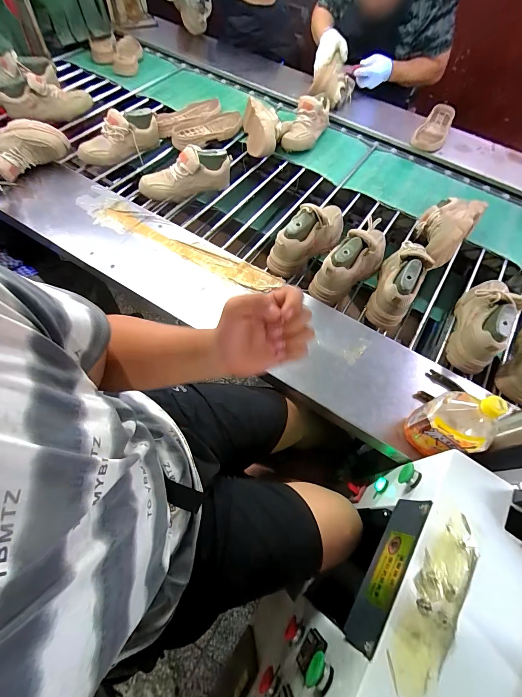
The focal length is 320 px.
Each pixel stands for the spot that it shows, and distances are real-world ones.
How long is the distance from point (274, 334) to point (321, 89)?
1.463 meters

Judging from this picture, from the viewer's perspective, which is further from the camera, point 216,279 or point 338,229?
point 338,229

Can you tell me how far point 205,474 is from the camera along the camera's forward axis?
1.819 ft

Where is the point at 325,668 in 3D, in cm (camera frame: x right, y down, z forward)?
(8.8, 43.4, 43.3)

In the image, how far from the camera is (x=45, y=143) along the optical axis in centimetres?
93.2

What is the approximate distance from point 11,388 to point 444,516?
21.00 inches

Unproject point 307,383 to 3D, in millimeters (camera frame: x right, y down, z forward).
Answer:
(101, 74, 682)

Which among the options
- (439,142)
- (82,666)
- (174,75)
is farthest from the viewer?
(174,75)

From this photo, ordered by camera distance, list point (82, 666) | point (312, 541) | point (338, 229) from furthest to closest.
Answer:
point (338, 229), point (312, 541), point (82, 666)

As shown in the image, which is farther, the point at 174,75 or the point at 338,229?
the point at 174,75

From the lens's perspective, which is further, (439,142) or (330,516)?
(439,142)

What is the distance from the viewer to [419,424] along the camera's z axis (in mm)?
587

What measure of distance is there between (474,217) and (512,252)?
1.092 feet

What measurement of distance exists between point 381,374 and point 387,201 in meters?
0.713

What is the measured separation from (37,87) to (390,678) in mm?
1827

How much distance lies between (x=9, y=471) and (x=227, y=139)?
1.351 meters

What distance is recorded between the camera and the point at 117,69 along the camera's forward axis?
1583 mm

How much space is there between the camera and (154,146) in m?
1.173

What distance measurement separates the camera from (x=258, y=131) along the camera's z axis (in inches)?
45.66

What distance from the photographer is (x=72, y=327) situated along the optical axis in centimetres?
30.6

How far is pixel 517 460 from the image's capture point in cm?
48.2

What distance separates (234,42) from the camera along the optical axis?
187.9cm

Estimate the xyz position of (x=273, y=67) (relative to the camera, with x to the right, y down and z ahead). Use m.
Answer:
(0.065, -1.449, 1.642)
